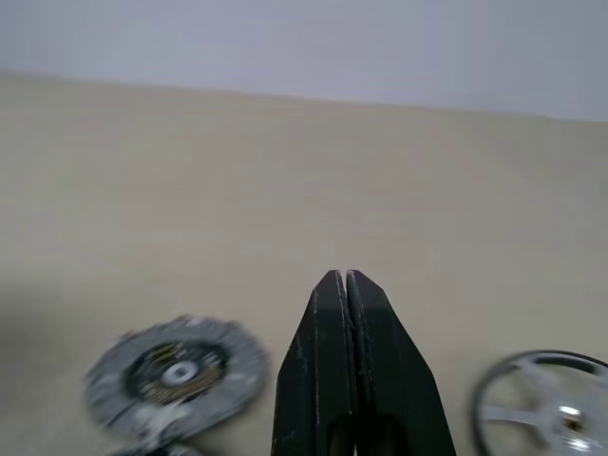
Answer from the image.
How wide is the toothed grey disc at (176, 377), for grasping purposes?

approx. 75 mm

